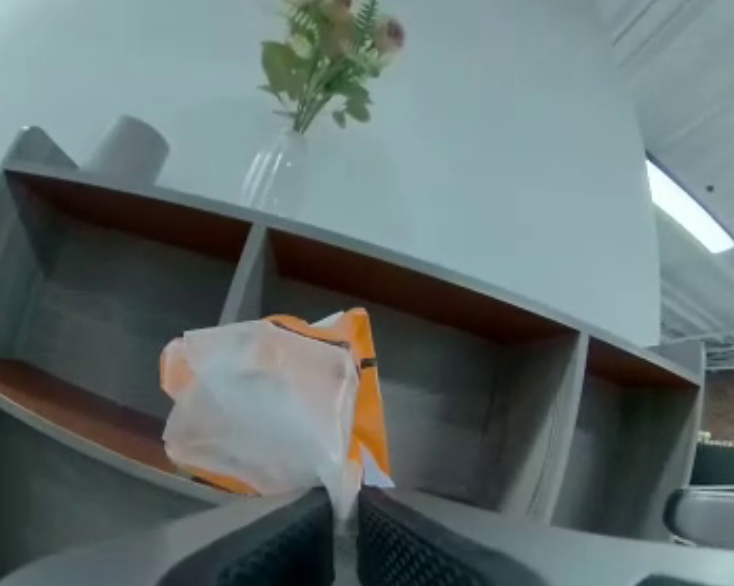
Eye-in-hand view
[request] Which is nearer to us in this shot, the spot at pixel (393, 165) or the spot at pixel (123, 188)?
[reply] spot at pixel (123, 188)
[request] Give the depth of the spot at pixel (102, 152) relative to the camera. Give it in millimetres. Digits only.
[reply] 269
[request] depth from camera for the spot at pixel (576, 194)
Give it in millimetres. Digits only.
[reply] 492
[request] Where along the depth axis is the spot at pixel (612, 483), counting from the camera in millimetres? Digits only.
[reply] 369
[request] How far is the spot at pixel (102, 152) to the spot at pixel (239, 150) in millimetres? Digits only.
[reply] 174
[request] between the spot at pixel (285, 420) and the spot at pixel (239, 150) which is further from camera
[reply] spot at pixel (239, 150)
